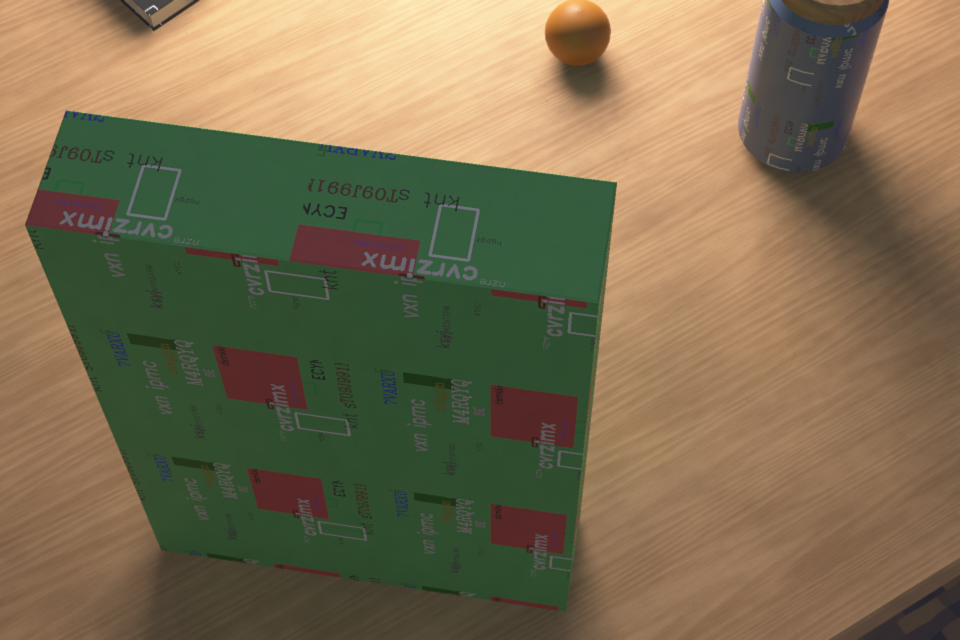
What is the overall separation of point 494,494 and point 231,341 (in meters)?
0.150

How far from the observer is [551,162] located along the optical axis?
3.304ft

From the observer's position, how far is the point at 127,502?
89.8 cm

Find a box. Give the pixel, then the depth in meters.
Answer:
(335, 349), 0.667 meters

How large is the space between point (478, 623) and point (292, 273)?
30.2 cm

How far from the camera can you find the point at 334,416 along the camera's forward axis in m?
0.717

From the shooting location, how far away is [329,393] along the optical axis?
2.296 feet

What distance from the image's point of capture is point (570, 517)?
0.766m

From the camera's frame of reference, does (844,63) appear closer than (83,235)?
No

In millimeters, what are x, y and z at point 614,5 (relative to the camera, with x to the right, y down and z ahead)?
(84, -196, 1068)

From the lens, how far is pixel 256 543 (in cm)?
85.3

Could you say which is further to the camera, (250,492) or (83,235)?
(250,492)

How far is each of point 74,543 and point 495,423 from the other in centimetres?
29.5

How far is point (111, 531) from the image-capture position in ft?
2.917

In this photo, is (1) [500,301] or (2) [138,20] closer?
(1) [500,301]

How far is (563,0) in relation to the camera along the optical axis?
3.510 ft

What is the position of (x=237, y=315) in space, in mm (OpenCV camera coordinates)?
(-93, -2, 656)

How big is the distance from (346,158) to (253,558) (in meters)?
0.303
